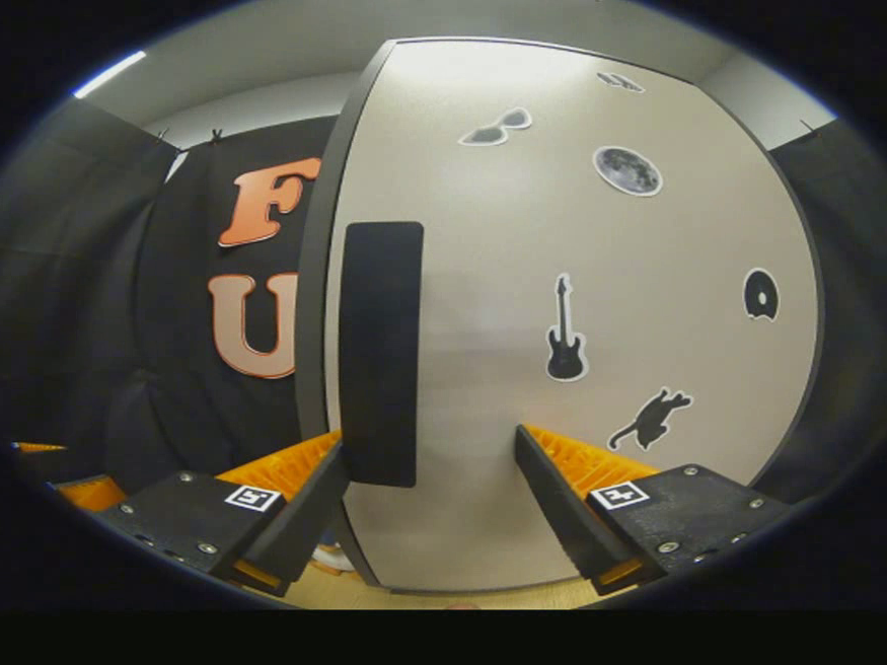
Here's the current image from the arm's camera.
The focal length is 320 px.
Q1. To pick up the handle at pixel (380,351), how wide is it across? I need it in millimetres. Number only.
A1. 32

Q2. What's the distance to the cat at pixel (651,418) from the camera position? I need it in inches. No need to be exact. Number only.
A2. 6

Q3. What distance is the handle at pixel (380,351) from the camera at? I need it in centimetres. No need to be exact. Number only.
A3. 13

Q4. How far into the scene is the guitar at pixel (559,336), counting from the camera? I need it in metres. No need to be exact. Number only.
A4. 0.17

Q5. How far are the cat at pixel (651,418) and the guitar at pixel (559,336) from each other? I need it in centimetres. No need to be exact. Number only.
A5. 9

